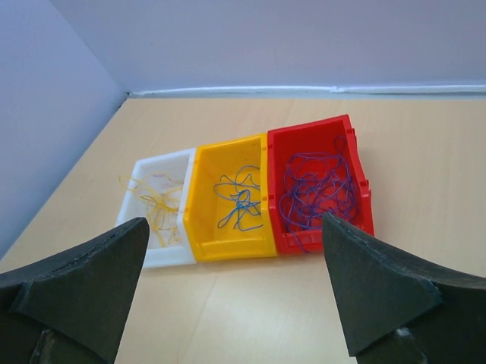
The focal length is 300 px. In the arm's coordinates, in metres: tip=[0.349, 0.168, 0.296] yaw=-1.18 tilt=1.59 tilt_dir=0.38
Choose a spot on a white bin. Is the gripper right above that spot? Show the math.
White bin: pixel (175, 166)
Spot straight below the gripper: (321, 345)
Error right in the image ~ -0.188 m
Error up in the image ~ 0.278 m
Image right, in the arm's axes = (cos(yaw), sin(yaw)) = (cos(-1.18), sin(-1.18)) = (0.381, -0.925)
Image up, in the arm's axes = (-sin(yaw), cos(yaw)) = (0.925, 0.381)
Move = error right * image right + error up * image up = -0.188 * (0.381, -0.925) + 0.278 * (0.925, 0.381) = (0.186, 0.280) m
New position = tip + move = (0.349, 0.168) + (0.186, 0.280) = (0.535, 0.448) m
Distance to move = sqrt(0.186**2 + 0.280**2) = 0.336 m
Lined up (within 0.02 m)? 0.336 >= 0.02, so no
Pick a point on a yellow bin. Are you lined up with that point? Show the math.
Yellow bin: pixel (213, 243)
Spot straight below the gripper: (321, 345)
Error right in the image ~ -0.117 m
Error up in the image ~ 0.128 m
Image right, in the arm's axes = (cos(yaw), sin(yaw)) = (cos(-1.18), sin(-1.18)) = (0.381, -0.925)
Image up, in the arm's axes = (-sin(yaw), cos(yaw)) = (0.925, 0.381)
Move = error right * image right + error up * image up = -0.117 * (0.381, -0.925) + 0.128 * (0.925, 0.381) = (0.074, 0.157) m
New position = tip + move = (0.349, 0.168) + (0.074, 0.157) = (0.423, 0.325) m
Distance to move = sqrt(0.074**2 + 0.157**2) = 0.174 m
Lined up (within 0.02 m)? 0.174 >= 0.02, so no
